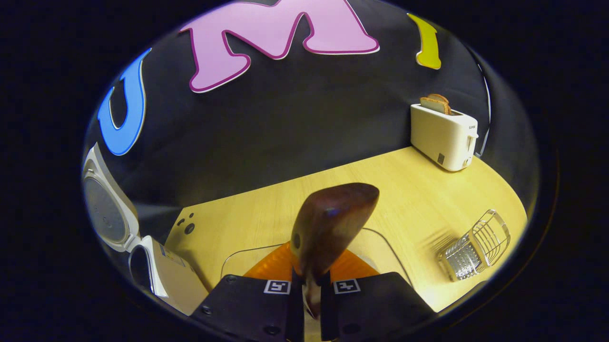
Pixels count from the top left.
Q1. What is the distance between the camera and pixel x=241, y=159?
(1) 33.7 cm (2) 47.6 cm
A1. 1

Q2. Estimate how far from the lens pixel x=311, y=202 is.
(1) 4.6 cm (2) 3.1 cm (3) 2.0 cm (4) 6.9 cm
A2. 4

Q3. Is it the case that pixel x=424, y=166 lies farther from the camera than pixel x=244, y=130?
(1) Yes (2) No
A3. 1

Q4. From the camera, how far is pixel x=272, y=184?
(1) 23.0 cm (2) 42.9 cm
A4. 2

